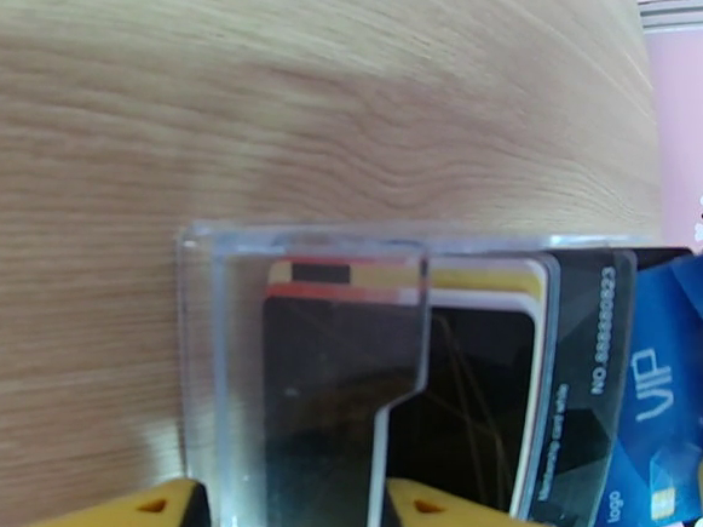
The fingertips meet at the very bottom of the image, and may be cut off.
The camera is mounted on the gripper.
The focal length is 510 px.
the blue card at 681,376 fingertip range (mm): 106
